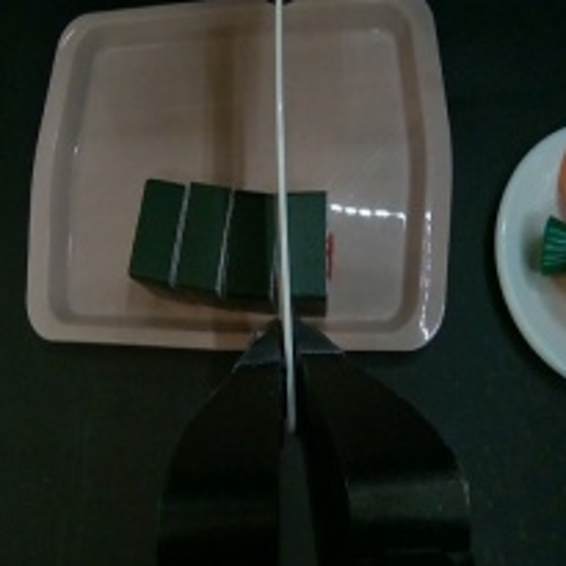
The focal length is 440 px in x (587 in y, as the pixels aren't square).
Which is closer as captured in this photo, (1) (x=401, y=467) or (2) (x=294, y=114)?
(1) (x=401, y=467)

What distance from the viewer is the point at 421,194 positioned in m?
0.266

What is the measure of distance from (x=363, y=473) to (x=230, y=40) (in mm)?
285

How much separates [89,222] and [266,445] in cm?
24.9

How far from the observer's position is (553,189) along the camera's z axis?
265 mm

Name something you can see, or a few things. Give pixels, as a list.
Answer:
- roll (230, 238)

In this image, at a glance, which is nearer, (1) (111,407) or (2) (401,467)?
(2) (401,467)

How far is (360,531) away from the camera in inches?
2.79

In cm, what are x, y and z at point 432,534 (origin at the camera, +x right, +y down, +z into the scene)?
(2.5, 3.1, 7.1)

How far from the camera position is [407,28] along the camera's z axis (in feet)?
0.963

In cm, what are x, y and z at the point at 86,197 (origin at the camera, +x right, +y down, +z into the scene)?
(-13.4, -4.4, 29.2)

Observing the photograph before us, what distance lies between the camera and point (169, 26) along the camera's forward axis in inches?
12.22

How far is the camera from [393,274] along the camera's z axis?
26.2 centimetres

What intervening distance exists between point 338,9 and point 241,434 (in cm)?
27.5

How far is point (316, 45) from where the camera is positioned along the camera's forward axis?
30.4cm

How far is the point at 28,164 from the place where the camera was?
0.308 m

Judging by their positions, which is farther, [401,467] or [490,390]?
[490,390]

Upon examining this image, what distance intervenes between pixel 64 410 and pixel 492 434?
0.251 metres
